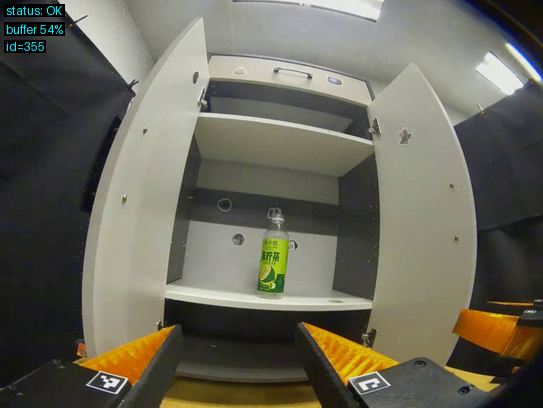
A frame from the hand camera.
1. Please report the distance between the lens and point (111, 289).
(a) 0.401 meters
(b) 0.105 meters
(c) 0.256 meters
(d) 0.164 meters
d
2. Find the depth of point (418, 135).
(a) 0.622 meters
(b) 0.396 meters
b
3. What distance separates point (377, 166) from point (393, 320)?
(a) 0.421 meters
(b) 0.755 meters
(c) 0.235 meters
a
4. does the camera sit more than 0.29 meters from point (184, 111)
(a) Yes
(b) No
a
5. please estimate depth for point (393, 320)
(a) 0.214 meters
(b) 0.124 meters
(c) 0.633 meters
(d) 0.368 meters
d
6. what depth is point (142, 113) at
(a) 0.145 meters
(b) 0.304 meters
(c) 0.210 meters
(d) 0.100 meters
c
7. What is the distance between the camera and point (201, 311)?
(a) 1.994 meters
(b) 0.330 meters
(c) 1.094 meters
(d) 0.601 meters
d
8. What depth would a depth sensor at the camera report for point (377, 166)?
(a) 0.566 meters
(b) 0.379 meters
a
